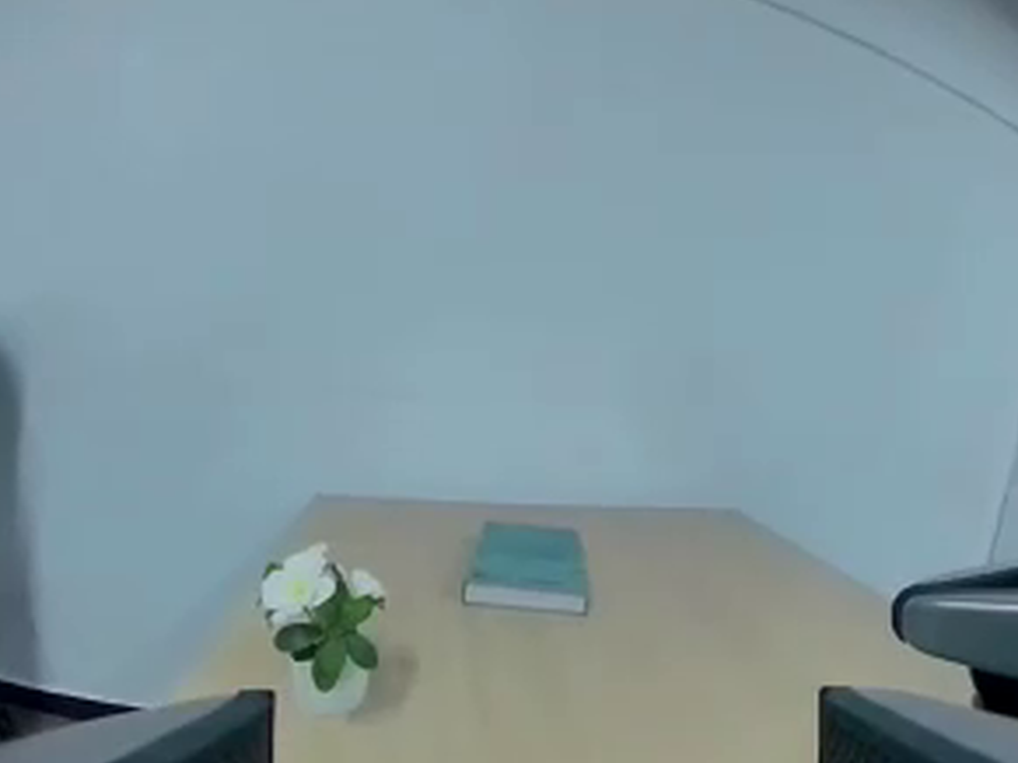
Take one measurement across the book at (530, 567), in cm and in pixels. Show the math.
Real size ≈ 15.7 cm
Edges: (472, 562), (584, 573)
Size in the image = sqrt((584 - 472)^2 + (573 - 562)^2) = 113 px
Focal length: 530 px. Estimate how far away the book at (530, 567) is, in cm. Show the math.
Depth = focal length * real size / size in the image = 530 * 15.7 / 113 = 73.6 cm
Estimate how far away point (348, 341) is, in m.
1.06
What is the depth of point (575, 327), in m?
1.15
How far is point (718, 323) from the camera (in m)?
1.21
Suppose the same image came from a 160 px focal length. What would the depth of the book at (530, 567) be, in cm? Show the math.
Depth = focal length * real size / size in the image = 160 * 15.7 / 113 = 22.2 cm
